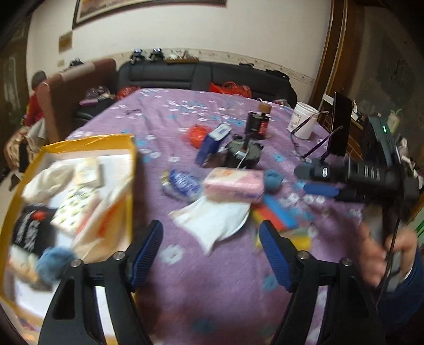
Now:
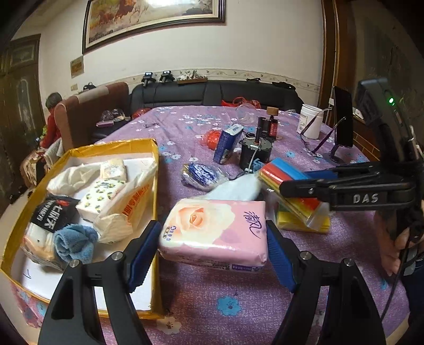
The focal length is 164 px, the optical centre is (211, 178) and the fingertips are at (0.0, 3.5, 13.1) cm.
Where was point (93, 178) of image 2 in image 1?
[68, 179]
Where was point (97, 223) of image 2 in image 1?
[73, 247]
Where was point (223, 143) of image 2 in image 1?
[207, 147]
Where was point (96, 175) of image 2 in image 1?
[72, 176]
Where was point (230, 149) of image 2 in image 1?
[214, 152]
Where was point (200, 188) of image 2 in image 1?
[179, 199]
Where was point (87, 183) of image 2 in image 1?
[63, 186]
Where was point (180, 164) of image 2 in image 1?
[159, 165]
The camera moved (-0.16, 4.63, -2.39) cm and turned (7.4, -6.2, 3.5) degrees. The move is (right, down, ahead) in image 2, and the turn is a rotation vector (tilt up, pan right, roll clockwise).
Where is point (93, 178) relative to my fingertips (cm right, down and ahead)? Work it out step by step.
Match in image 1: (68, 179)
Lens distortion: too large to triangulate
Depth ≈ 25.4 cm
Right of the camera ≈ -22.7 cm
Down from the camera ≈ -0.1 cm
From the fingertips = (right, down, depth) - fingertips = (-22.7, -0.1, 25.4) - (0.0, 3.5, 13.1) = (-22.7, -3.6, 12.3) cm
Would closing now pinch that exact spot? no
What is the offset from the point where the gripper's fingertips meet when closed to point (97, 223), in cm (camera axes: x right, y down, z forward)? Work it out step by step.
Match in image 1: (73, 247)
Lens distortion: too large to triangulate
Depth ≈ 13.6 cm
Right of the camera ≈ -11.9 cm
Down from the camera ≈ 4.7 cm
From the fingertips = (right, down, depth) - fingertips = (-11.9, 4.7, 13.6) - (0.0, 3.5, 13.1) = (-11.9, 1.2, 0.5) cm
Would closing now pinch that exact spot? no
